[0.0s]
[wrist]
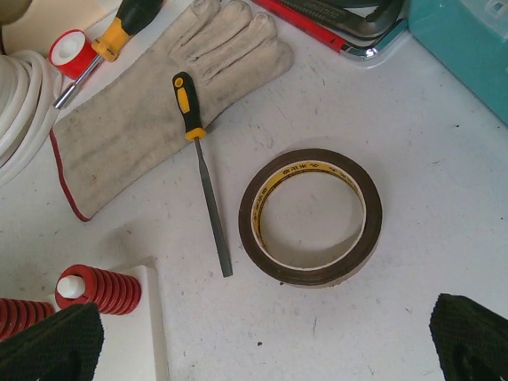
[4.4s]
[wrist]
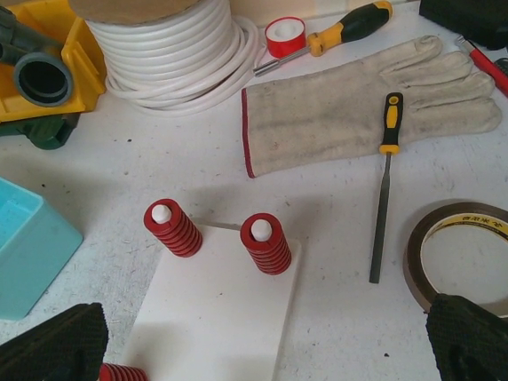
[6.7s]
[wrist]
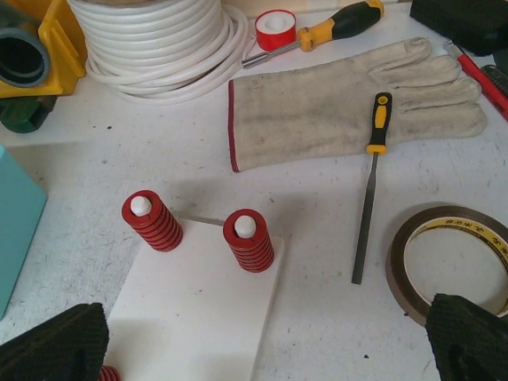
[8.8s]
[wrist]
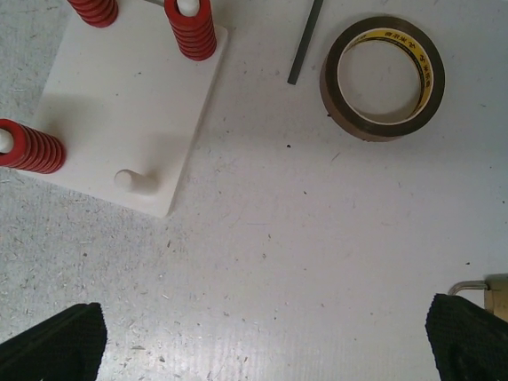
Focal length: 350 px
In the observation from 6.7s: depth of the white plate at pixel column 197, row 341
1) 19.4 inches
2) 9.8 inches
2
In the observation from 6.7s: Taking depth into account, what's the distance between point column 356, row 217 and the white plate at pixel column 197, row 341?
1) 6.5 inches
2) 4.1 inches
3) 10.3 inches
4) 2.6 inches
1
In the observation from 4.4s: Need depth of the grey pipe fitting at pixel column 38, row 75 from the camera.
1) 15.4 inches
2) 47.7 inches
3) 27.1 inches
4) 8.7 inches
1
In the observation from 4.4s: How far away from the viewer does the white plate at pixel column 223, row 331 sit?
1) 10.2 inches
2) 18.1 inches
1
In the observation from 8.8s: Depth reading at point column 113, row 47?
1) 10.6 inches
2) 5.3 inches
1
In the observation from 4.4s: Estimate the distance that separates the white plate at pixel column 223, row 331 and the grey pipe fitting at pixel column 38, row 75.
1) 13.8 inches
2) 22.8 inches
1
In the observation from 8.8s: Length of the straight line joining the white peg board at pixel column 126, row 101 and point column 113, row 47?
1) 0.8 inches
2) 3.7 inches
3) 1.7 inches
3
